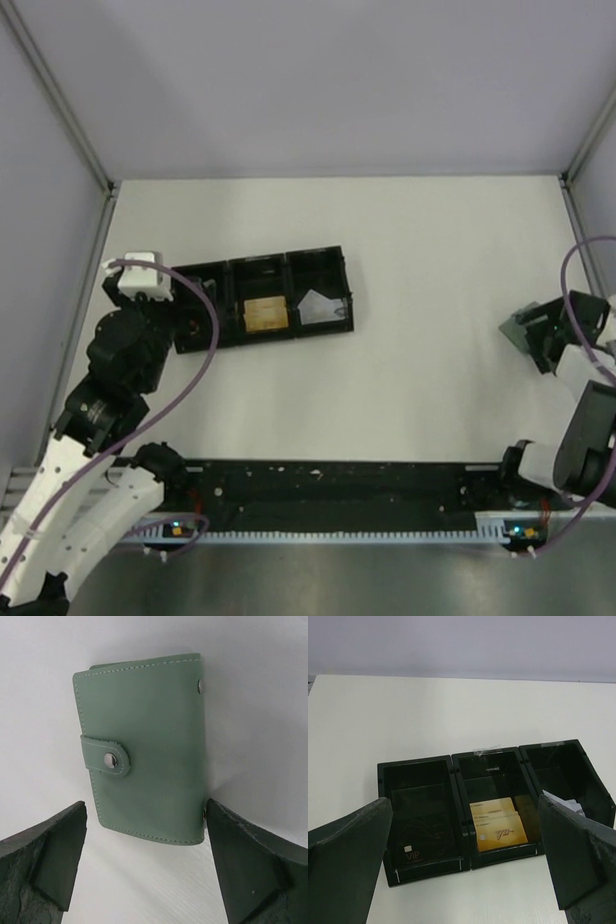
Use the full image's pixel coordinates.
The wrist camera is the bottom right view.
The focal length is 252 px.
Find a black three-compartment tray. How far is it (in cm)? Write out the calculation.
Position in the image: (457, 809)
Endpoints: (489, 750), (503, 862)
Apparent size = √((503 − 489)² + (862 − 750)²) = 113 px
Actual size ≈ 18.0 cm
Depth = focal length × actual size / apparent size = 252 × 18.0 / 113 = 40.1 cm
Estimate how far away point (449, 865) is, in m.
0.362
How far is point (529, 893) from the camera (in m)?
0.385
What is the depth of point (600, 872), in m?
0.079
